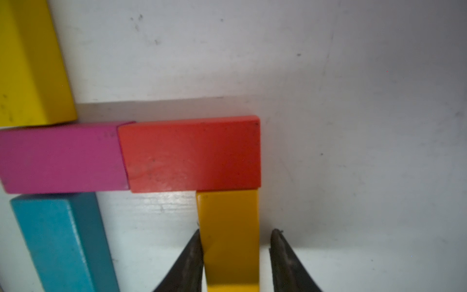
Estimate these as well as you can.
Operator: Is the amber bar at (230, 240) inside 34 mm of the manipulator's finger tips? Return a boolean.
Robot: True
